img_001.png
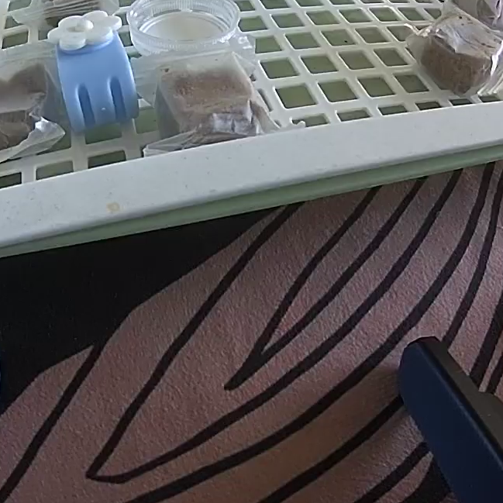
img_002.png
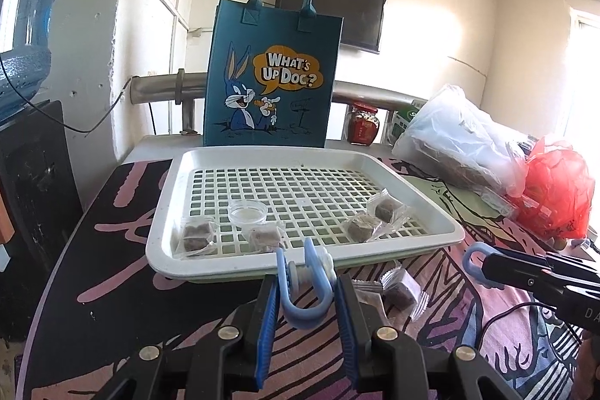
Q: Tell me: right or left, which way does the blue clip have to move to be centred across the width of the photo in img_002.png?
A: left
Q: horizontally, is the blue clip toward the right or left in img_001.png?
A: left
